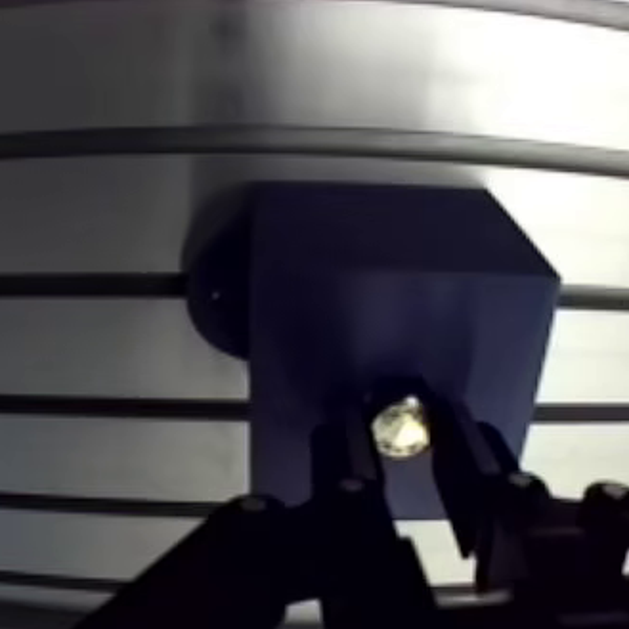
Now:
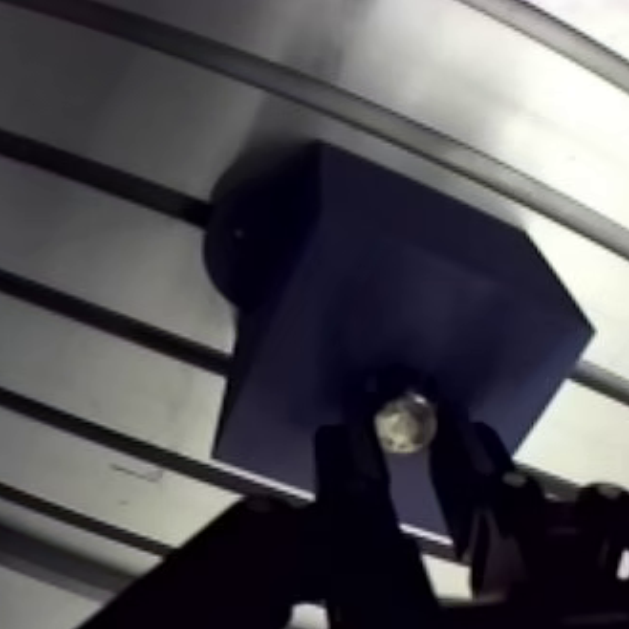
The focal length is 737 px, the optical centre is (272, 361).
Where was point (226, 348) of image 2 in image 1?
[244, 396]
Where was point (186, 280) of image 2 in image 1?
[189, 348]
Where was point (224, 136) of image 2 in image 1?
[170, 209]
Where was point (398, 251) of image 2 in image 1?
[338, 272]
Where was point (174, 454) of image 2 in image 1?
hidden
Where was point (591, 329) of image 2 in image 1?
[557, 277]
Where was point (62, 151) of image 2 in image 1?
[37, 273]
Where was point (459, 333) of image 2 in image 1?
[428, 324]
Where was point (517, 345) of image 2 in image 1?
[488, 315]
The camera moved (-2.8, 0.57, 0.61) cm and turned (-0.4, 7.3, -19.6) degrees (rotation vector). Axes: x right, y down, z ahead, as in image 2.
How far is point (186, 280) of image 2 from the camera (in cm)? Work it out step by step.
In image 1: (189, 348)
Lens distortion: small
With the camera's turn undone = (189, 348) rotated by (0.4, -7.3, 19.6) degrees = (104, 299)
Parallax in x = 104 - 186 = -82 px
Pixels from centre = 104 - 272 = -168 px
Depth = (focal length · move right - pixels from centre · move ahead) / parallax = (737 · (-2.8) - (-168) · 0.61) / (-82) = (-2063.6 - (-102.48)) / (-82) = -1961.12 / (-82) = 23.9 cm
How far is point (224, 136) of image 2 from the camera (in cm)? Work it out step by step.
In image 1: (170, 209)
Lens distortion: too large to triangulate
Estimated depth ≈ 21.9 cm
